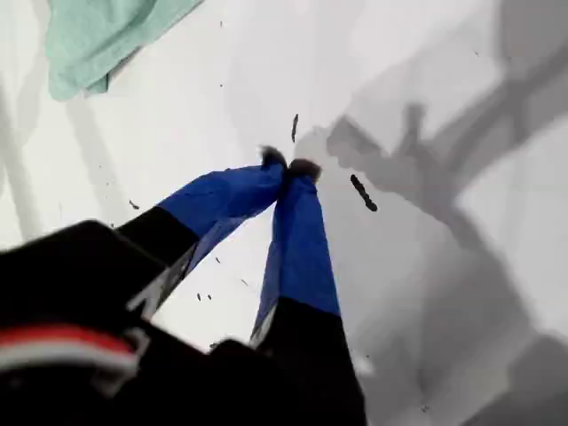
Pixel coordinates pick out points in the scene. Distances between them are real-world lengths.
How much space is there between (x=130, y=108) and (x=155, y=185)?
2.07 inches

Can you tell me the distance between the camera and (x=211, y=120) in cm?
23.1

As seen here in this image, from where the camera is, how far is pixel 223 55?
21.9 cm

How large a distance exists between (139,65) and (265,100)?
0.105 metres

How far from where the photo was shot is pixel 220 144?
0.753ft

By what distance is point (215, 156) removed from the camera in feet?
0.767

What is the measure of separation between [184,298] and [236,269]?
56 mm

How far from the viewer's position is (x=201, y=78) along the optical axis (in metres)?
0.232

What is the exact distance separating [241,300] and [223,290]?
0.015 meters

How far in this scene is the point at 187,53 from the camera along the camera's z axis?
235mm

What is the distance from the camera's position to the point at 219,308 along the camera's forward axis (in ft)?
0.824

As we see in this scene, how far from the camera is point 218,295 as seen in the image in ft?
0.818

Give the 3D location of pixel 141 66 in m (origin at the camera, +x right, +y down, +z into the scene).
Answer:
(-0.084, -0.089, 0.264)

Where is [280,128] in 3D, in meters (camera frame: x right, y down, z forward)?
(0.000, -0.039, 0.200)

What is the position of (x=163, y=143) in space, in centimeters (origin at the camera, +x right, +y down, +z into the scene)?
(-7.1, -4.2, 26.3)

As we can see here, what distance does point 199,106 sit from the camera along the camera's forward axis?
0.774ft
